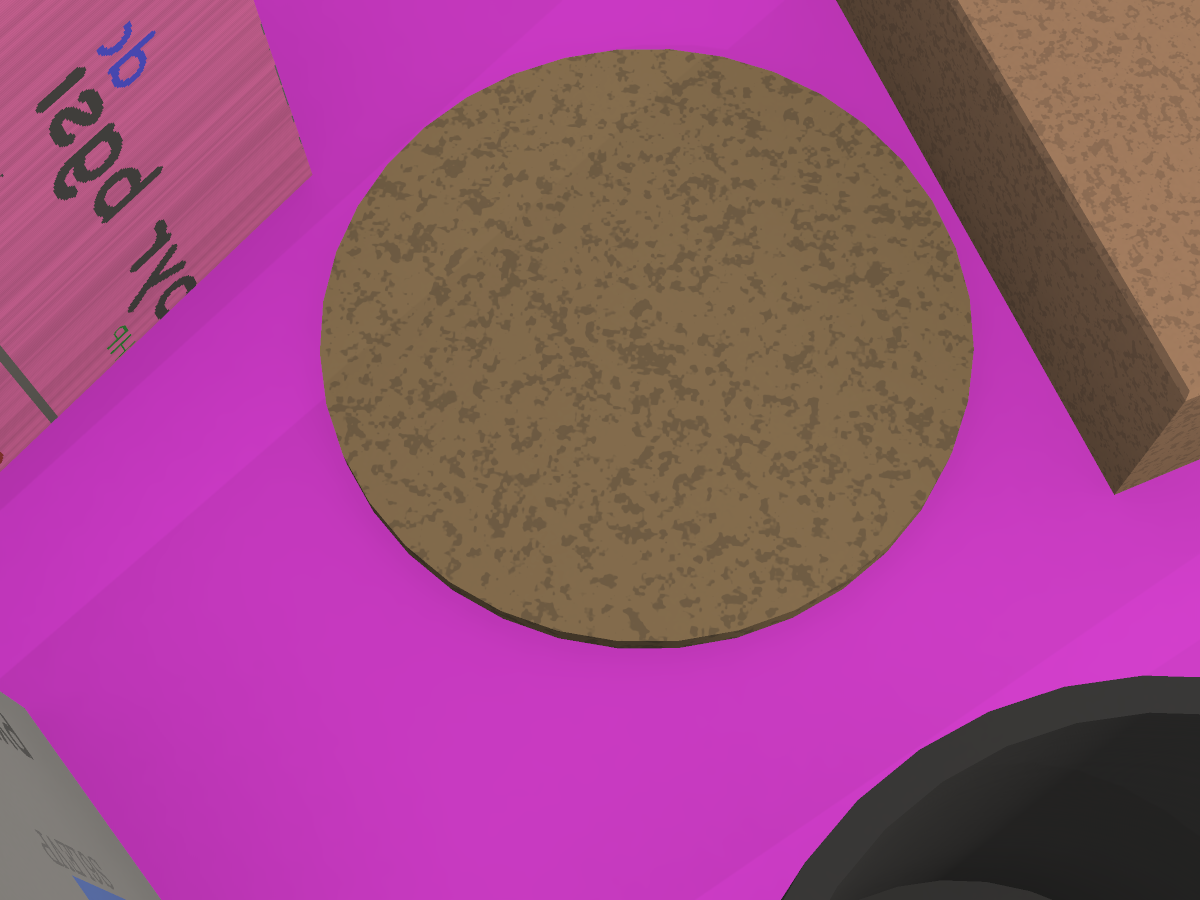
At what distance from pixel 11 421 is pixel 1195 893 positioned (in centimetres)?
17.0

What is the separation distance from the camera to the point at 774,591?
0.245m

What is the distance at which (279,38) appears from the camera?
0.285 metres

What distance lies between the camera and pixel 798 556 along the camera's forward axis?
24.7 centimetres

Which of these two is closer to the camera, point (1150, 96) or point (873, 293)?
point (1150, 96)

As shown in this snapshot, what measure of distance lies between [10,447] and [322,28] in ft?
0.281

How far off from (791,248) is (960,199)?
27mm

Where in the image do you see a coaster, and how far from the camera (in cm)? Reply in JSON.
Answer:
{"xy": [646, 348], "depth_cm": 25.9}

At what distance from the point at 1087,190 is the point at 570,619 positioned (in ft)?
0.298

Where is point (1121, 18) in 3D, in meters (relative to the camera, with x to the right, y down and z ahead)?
(0.072, -0.059, 0.240)

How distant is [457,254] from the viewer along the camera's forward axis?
265 millimetres

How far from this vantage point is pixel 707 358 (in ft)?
0.846

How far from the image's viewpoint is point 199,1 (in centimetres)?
22.3

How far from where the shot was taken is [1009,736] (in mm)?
137

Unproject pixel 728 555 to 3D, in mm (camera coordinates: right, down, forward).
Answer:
(18, 15, 247)

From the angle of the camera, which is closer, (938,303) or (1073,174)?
(1073,174)

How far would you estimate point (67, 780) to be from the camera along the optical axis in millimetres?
233
